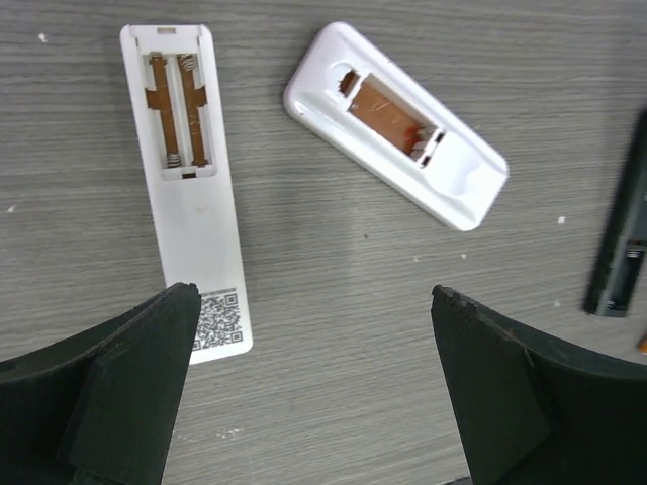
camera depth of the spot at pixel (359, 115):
0.193 m
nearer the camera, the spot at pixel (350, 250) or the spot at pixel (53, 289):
the spot at pixel (53, 289)
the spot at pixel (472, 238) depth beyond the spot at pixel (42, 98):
0.084 m
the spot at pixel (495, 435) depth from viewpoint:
0.095 m
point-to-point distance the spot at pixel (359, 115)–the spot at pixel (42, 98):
0.138 m
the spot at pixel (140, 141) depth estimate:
0.162 m
